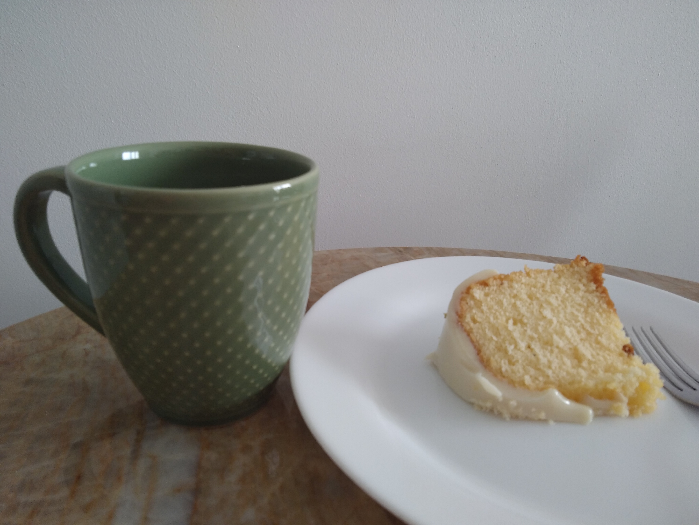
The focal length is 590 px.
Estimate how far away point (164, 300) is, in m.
0.20
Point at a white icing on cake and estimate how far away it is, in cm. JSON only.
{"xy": [492, 387], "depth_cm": 25.8}
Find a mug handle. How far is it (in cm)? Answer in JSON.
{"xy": [46, 246], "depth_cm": 23.1}
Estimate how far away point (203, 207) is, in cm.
18.9
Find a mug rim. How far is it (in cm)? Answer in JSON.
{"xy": [190, 195], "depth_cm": 18.6}
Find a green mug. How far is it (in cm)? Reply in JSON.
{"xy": [184, 266], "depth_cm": 19.5}
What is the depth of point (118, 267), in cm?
19.9
